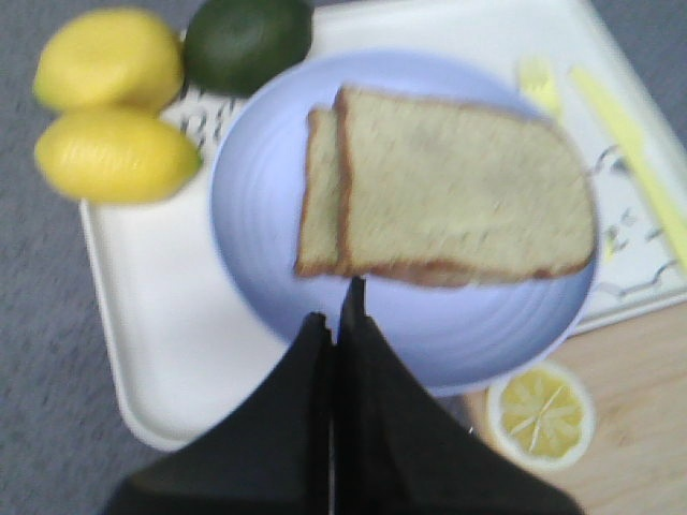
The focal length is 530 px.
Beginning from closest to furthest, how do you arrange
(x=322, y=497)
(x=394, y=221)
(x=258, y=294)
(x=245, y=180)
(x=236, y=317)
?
(x=322, y=497), (x=394, y=221), (x=258, y=294), (x=236, y=317), (x=245, y=180)

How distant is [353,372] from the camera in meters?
0.094

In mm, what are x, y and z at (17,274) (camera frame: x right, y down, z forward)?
(-177, 21, 291)

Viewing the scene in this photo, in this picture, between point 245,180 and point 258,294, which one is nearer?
point 258,294

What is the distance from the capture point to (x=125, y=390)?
0.878 ft

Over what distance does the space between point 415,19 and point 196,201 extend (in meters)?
0.197

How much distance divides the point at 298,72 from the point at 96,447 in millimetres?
232

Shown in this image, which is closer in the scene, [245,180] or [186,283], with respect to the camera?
[186,283]

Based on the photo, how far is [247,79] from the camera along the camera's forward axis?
303 mm

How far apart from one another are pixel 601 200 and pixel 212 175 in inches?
9.51

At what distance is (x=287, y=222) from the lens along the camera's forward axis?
12.39 inches

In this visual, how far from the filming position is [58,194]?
1.006 feet

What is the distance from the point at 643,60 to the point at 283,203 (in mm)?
283

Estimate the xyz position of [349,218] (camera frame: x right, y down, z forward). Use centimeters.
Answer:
(0.2, -0.8, 24.8)

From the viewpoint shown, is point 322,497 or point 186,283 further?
point 186,283

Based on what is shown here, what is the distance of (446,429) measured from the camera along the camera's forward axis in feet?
0.235

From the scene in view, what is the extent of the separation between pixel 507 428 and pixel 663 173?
0.200 metres

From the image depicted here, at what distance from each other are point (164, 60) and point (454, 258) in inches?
7.25

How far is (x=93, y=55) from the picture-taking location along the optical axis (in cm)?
27.1

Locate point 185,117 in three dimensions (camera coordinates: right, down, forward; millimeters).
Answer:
(-98, -73, 329)

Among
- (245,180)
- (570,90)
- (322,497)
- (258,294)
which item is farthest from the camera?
(570,90)

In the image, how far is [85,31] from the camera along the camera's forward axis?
0.280m

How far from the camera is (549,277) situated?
0.264 m
